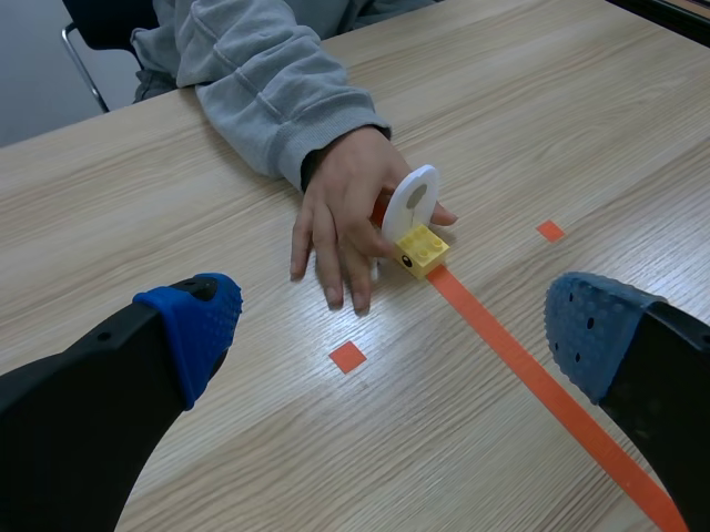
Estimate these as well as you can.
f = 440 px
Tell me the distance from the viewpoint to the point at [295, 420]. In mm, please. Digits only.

294

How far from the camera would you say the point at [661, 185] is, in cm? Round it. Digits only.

42

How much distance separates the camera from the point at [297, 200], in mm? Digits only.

405

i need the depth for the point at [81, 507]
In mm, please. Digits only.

70

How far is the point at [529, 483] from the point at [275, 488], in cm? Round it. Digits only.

16

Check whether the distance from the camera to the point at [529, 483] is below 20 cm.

No

